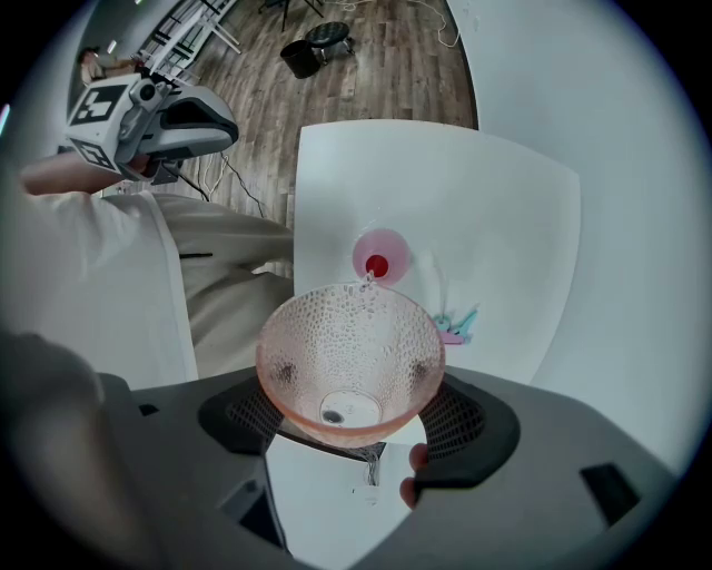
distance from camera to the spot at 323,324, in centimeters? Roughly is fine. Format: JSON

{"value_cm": 10}

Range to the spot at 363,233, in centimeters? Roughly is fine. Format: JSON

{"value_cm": 29}

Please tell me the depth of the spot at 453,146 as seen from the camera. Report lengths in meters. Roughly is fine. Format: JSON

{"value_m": 0.22}

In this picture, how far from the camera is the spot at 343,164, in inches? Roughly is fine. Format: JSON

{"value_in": 10}

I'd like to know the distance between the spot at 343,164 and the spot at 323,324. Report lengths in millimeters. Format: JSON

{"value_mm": 286}

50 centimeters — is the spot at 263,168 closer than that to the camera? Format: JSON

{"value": false}

